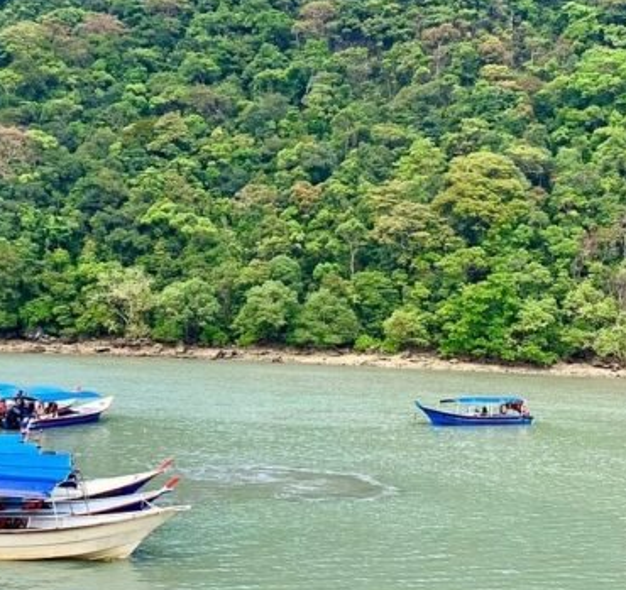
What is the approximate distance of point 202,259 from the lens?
6992 centimetres

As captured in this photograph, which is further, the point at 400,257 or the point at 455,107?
the point at 455,107

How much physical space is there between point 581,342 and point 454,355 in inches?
303

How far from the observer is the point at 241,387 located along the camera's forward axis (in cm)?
4748

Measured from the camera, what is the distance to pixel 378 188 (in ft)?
233

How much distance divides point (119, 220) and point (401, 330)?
2466 cm

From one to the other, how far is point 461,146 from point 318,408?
3931 centimetres

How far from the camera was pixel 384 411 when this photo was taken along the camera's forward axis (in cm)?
4080

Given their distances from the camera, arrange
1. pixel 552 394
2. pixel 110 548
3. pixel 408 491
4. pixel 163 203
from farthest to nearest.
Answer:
pixel 163 203, pixel 552 394, pixel 408 491, pixel 110 548

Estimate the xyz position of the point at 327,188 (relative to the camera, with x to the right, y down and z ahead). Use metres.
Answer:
(1.05, -8.06, 73.41)

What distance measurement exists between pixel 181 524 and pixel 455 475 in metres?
9.87

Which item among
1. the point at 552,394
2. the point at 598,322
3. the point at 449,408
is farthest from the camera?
the point at 598,322

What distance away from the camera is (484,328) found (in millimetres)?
61715

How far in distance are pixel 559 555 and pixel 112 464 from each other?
1285cm

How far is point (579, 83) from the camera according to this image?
253 ft

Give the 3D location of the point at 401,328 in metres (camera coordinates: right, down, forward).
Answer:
(5.65, 2.15, 62.76)

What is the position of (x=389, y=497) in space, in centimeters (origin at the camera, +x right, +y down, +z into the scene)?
(188, 501, 2427)

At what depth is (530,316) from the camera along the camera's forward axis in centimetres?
6016

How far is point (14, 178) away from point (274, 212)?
20.9 metres

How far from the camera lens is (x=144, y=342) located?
219 feet

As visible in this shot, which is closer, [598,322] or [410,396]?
[410,396]

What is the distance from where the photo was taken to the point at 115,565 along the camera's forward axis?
1751 centimetres

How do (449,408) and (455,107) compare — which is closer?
(449,408)
